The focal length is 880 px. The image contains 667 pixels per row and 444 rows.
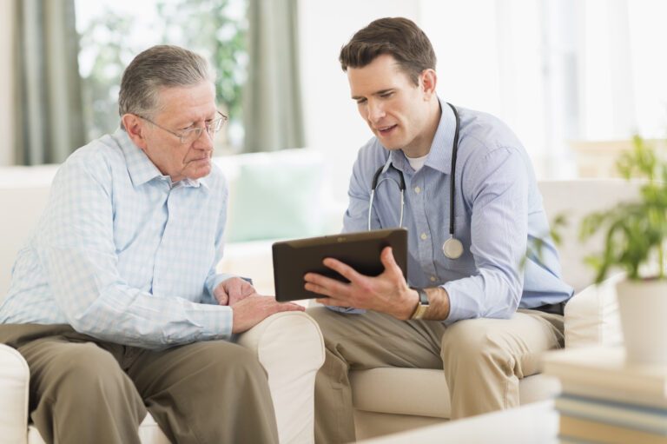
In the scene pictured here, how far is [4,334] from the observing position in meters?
2.04

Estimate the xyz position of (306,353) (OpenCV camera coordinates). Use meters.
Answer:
(-0.07, 0.31, 2.09)

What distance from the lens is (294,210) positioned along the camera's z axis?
4.83 m

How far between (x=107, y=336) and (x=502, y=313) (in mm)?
962

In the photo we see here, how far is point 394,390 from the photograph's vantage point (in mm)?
2275

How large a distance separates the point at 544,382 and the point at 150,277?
3.30 ft

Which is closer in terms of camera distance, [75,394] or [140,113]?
[75,394]

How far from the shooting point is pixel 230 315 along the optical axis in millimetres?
2098

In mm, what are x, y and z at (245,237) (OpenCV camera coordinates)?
(-479, 85, 4773)

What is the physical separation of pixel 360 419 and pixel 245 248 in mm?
2194

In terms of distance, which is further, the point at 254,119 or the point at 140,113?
the point at 254,119

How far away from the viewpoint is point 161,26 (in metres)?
5.76

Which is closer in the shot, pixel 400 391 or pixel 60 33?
pixel 400 391

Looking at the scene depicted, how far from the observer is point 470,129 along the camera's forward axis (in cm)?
241

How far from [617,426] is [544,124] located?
4.48 metres

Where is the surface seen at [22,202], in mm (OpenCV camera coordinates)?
(-985, -60, 2777)

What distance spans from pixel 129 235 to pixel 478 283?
860 millimetres

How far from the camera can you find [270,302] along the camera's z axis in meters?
2.16

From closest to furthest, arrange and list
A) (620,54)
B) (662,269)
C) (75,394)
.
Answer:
(662,269) < (75,394) < (620,54)

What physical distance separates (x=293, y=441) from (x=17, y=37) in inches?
154

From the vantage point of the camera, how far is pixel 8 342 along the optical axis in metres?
2.02

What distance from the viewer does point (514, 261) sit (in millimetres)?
2199

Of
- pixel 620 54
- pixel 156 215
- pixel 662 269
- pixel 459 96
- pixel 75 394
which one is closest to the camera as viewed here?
pixel 662 269
